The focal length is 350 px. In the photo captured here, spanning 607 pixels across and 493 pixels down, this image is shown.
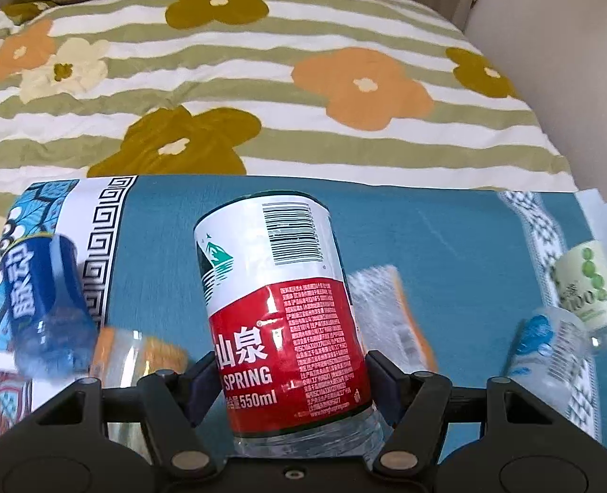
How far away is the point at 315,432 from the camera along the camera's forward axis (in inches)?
4.12

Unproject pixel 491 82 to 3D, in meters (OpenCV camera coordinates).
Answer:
(0.477, -0.428, 0.740)

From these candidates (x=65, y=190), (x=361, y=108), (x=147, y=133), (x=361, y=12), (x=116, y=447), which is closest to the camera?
(x=116, y=447)

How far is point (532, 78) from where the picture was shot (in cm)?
82.2

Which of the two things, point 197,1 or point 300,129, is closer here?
point 300,129

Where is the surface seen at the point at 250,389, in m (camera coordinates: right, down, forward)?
(-0.018, 0.048, 0.111)

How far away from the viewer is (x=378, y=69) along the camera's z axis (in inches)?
27.15

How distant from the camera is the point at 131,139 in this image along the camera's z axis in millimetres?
534

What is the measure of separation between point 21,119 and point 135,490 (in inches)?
31.04

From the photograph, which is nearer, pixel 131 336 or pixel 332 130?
pixel 131 336

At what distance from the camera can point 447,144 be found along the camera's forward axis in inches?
24.04

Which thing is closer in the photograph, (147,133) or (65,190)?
(65,190)

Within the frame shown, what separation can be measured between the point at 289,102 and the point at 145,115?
0.261 meters

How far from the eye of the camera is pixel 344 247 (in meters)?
0.279

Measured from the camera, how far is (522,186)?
0.543 metres

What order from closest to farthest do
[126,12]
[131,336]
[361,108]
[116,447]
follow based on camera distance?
[116,447]
[131,336]
[361,108]
[126,12]

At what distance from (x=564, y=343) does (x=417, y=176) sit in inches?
15.93

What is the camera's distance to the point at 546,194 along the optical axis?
371 mm

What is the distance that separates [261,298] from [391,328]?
0.105 m

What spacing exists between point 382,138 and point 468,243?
352 millimetres

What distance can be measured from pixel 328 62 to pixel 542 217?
0.533m

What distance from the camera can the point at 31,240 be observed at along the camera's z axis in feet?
0.589

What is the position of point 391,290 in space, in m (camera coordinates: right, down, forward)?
(0.053, 0.025, 0.205)
